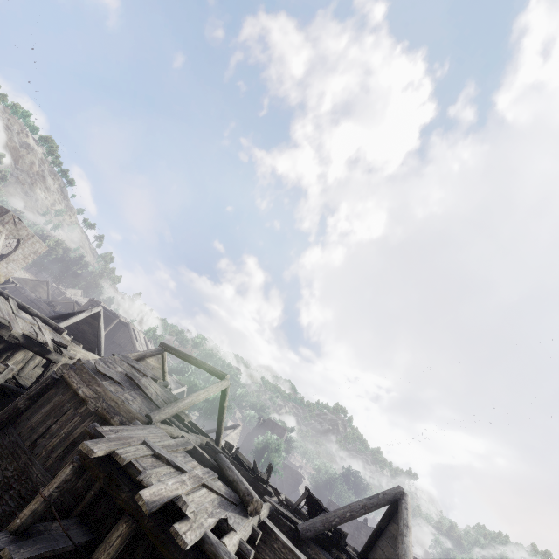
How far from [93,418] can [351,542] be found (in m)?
43.7

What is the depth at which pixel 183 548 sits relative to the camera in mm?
5531

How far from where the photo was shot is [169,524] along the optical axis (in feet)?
21.4

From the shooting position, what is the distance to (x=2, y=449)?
32.7 feet

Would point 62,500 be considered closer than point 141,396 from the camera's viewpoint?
Yes

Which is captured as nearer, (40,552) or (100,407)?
(40,552)

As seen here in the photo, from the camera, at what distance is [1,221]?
29.1 metres

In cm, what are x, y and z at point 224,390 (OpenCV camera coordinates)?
(-297, 595, 1495)

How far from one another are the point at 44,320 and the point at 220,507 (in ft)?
57.6

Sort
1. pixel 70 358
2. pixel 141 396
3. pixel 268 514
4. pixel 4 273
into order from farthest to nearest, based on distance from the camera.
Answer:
pixel 4 273
pixel 70 358
pixel 141 396
pixel 268 514

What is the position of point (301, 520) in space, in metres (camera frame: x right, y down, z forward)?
(0.88, 9.51, 11.05)

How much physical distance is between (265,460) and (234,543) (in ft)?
132

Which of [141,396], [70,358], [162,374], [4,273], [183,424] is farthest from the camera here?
[4,273]

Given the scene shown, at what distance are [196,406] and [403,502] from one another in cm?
3875

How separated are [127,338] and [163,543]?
39.2m

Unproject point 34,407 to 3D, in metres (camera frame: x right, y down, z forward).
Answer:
(-9.50, 4.96, 10.84)

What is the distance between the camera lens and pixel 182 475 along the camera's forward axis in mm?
7613

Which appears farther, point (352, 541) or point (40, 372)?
point (352, 541)

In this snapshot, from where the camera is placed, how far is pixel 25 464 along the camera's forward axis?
31.3 feet

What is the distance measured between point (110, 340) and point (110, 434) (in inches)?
1506

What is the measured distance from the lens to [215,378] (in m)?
70.0

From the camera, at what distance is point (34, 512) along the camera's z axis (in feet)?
22.7

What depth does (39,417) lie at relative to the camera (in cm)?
1058
